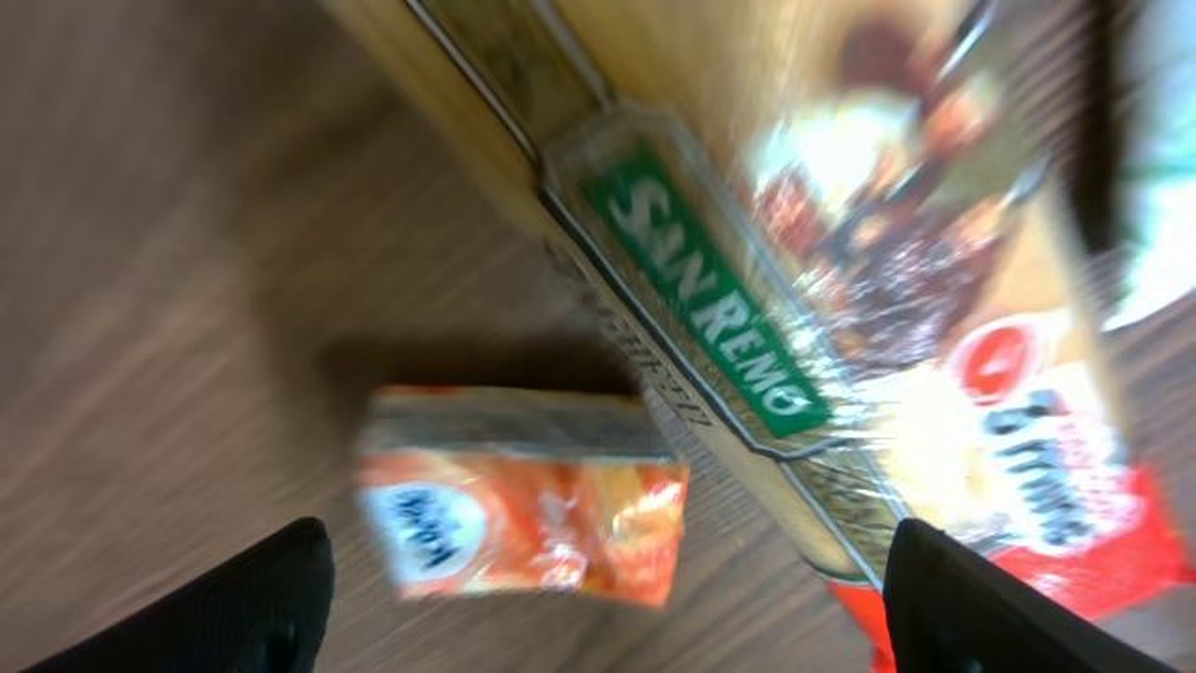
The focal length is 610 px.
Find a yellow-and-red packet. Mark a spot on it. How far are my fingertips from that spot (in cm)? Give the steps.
Where the fingertips would meet: at (594, 552), depth ≈ 9.5 cm
Yellow-and-red packet: at (526, 479), depth ≈ 13.3 cm
Forward = object depth − fingertip depth = 13.3 − 9.5 = 3.8 cm
Right of the fingertips ≈ -1.5 cm
Down from the fingertips ≈ -0.3 cm
Total distance = √(forward² + right² + down²) = √(3.8² + (-1.5)² + (-0.3)²) = 4.1 cm
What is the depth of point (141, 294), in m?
0.138
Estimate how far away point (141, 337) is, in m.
0.143
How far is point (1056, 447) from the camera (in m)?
0.126
